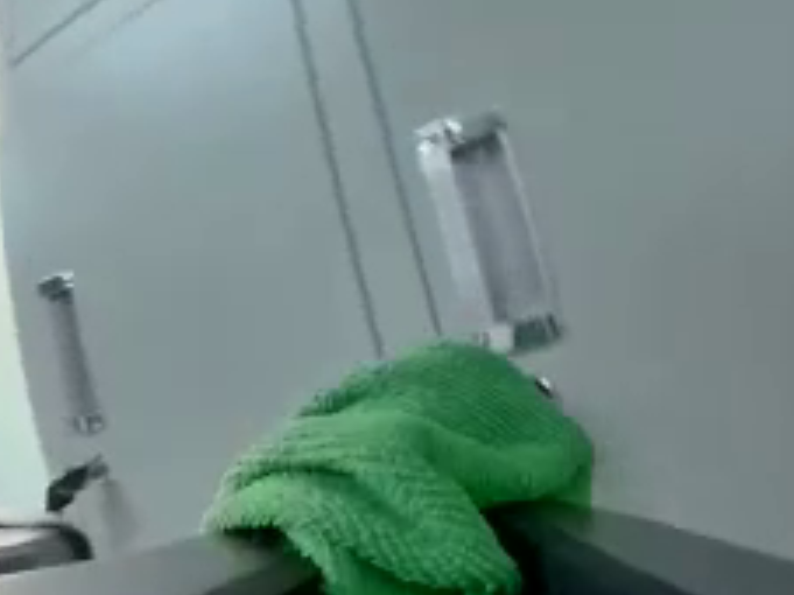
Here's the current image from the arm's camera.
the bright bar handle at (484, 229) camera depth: 23.9 centimetres
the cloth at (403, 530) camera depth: 7.9 centimetres
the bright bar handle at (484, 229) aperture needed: 4.0 centimetres
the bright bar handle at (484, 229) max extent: 11.1 centimetres
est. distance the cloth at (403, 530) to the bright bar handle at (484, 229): 16.9 centimetres
